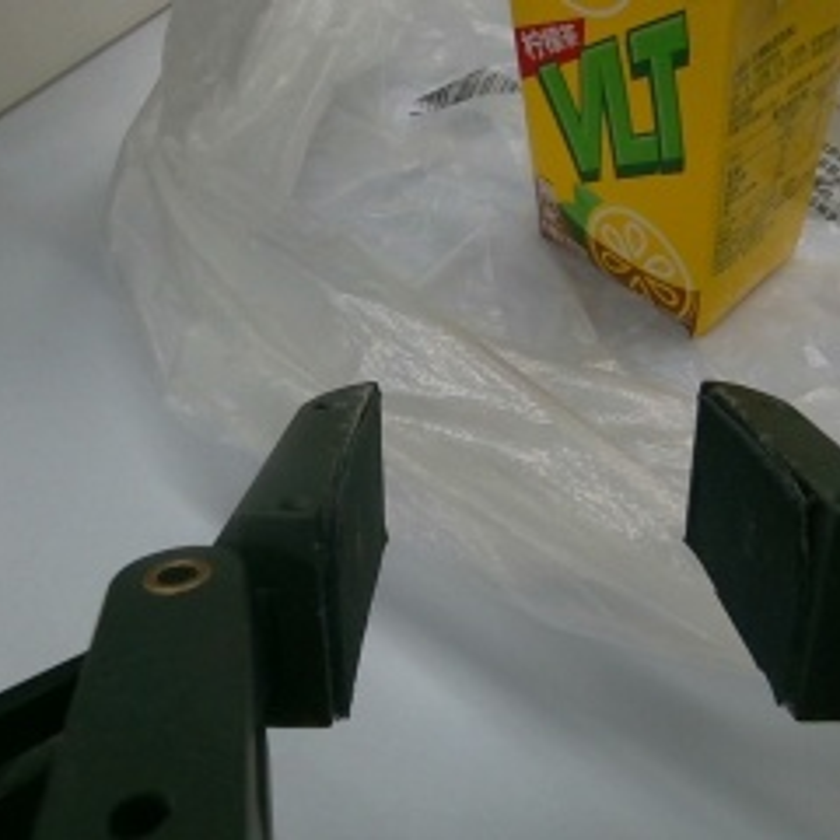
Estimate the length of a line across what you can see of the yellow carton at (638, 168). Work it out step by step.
True size ≈ 7.0 cm
Endpoints: (537, 168), (813, 168)
Size in the image = 813 - 537 = 276 px
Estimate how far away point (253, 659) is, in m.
0.062
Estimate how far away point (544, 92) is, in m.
0.188
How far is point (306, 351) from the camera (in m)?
0.220
